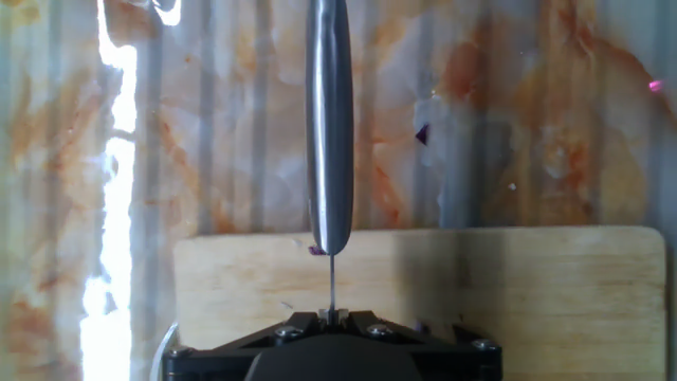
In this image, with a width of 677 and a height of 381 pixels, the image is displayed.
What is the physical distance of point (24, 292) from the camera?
1.220 ft

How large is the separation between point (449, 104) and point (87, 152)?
27.3cm

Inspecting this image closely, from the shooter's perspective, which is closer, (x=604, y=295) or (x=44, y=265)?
(x=604, y=295)

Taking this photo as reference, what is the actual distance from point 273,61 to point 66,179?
18.3 cm

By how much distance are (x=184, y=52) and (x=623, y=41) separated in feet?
1.023

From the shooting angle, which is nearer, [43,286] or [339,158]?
[339,158]

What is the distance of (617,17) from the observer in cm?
33.0

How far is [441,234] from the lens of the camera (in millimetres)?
327

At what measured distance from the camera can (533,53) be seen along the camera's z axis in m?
0.335

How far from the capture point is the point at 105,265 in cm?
36.7

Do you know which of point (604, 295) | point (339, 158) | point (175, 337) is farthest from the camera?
point (175, 337)

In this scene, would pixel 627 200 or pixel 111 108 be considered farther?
pixel 111 108

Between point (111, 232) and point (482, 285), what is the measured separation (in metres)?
0.276

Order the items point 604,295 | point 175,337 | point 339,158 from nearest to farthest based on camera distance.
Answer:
point 339,158
point 604,295
point 175,337

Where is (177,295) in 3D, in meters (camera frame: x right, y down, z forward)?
(-0.118, 0.078, 0.343)

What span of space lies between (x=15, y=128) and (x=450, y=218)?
337mm

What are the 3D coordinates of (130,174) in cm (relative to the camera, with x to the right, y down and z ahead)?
(-16.0, -0.9, 36.3)

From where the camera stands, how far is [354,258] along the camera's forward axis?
1.087 ft

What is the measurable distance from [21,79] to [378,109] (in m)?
0.274

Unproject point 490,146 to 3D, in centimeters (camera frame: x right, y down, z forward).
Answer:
(10.6, -2.8, 34.0)

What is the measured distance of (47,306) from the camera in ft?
1.217

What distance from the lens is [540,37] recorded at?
33.5cm

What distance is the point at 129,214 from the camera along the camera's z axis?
1.194 ft
